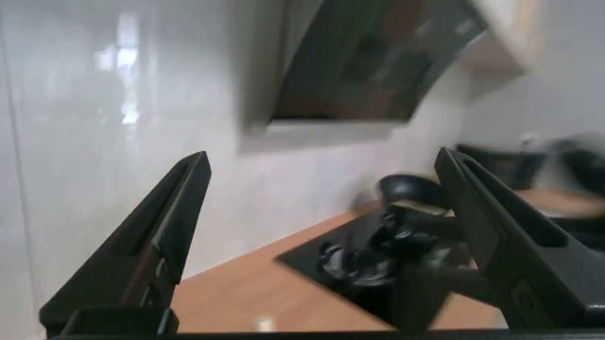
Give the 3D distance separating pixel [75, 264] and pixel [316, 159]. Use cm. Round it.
70
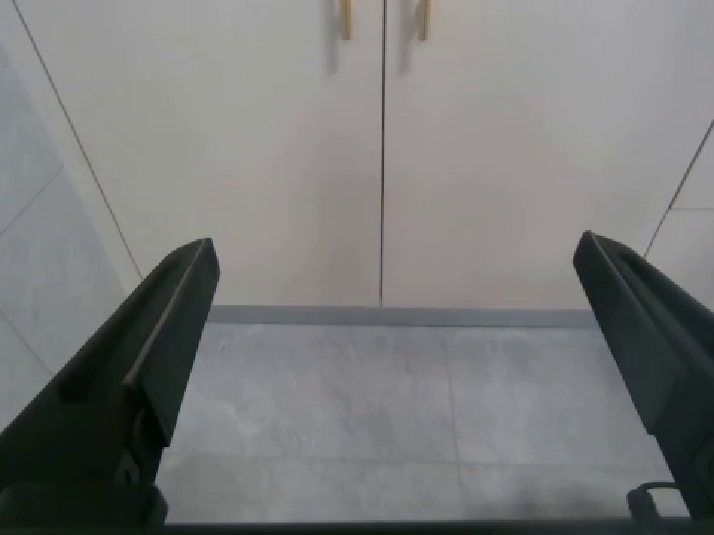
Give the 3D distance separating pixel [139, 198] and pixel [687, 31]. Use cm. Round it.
71
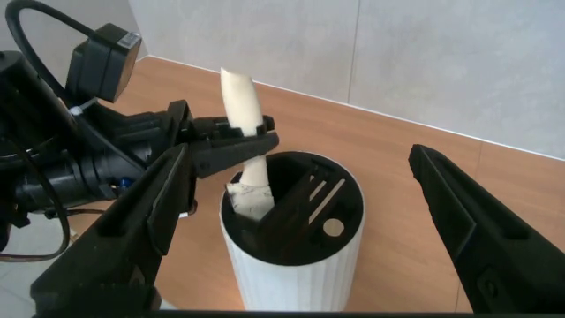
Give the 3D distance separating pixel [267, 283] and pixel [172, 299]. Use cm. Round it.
21
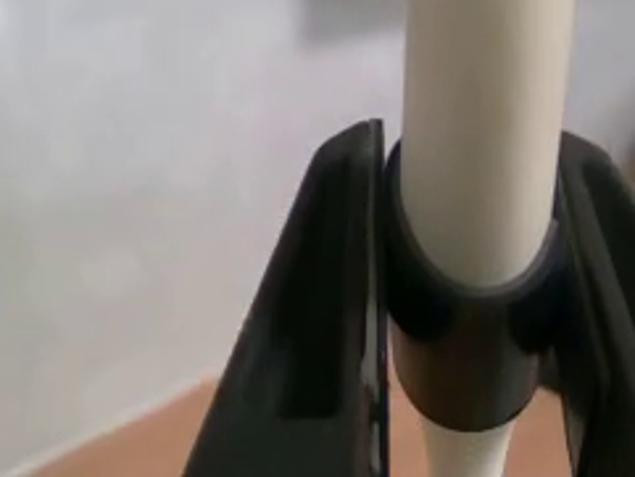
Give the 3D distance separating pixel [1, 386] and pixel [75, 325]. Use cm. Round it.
7
